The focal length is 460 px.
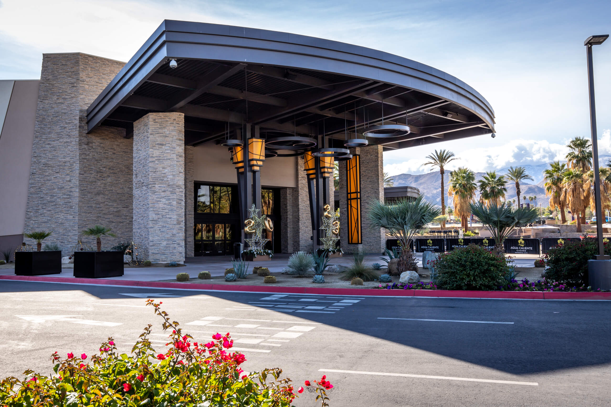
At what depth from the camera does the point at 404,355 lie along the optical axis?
6016 mm

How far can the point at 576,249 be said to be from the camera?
12836 millimetres

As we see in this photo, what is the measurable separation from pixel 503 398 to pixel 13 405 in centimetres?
408

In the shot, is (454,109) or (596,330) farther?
(454,109)

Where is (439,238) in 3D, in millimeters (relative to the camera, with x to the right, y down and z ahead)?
(9892, 2572, 33719)

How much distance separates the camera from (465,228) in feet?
198

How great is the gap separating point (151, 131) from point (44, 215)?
30.9 feet

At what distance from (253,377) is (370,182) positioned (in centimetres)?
3201

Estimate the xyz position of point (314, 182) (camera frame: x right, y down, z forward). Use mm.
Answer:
(669, -1456, 32406)

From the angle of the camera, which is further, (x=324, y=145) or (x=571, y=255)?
(x=324, y=145)

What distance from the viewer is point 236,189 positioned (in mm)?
38938

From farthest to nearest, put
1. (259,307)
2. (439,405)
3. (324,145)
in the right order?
(324,145) → (259,307) → (439,405)

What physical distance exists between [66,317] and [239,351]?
4.77 meters

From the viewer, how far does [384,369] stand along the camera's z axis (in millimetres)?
5402

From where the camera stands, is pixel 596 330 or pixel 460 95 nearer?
pixel 596 330

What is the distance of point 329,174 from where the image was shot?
31.9 meters

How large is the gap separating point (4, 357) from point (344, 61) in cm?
1650

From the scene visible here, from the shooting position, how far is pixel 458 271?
40.8ft

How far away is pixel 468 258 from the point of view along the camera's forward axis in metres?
12.5

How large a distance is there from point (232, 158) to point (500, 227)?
16517 millimetres

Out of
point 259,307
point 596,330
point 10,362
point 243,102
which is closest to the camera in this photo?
point 10,362

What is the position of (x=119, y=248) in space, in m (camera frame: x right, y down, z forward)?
(-9.85, 2.38, 24.19)

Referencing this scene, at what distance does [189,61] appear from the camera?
19078mm
